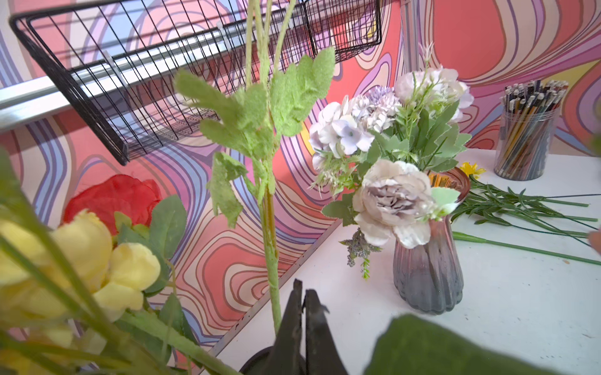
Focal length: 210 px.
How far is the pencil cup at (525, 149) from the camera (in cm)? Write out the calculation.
Real size ≈ 14.2 cm
Edges: (521, 180), (530, 114)
Size in pixels = √((530 - 521)² + (180 - 114)²) = 67 px
Distance from the camera = focal length · real size / size in pixels = 210 · 14.2 / 67 = 44.5 cm
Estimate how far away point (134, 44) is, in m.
0.290
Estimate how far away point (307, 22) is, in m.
0.405
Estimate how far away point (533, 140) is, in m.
0.437
